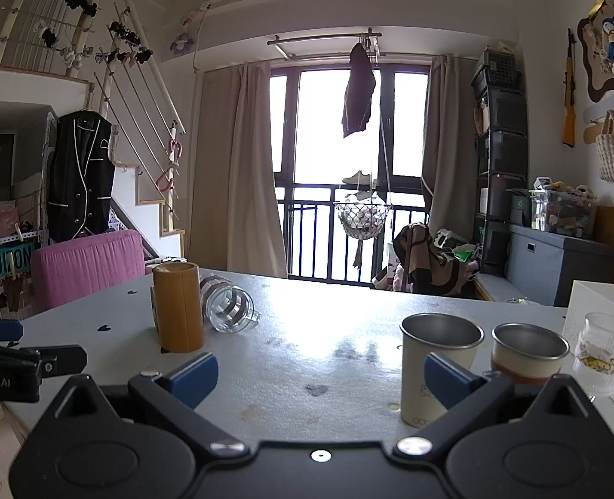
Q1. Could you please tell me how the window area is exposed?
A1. It is overexposed and very bright.

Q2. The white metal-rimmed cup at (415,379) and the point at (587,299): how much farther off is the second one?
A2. 0.09 m more distance.

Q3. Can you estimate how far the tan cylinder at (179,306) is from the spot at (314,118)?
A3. Straight line: 2.68 m.

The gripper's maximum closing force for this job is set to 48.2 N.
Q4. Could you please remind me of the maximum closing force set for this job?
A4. 48.2 N

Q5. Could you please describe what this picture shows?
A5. A robot gripper faces a light-coloured table with several cups and a glass lying on its side, in a home with a staircase, curtains and a bright window.

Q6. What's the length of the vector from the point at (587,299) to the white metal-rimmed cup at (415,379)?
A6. Straight line: 0.36 m.

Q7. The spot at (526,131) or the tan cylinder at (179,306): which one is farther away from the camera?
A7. That's the spot at (526,131).

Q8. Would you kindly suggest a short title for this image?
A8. Gripper Before a Table of Cups

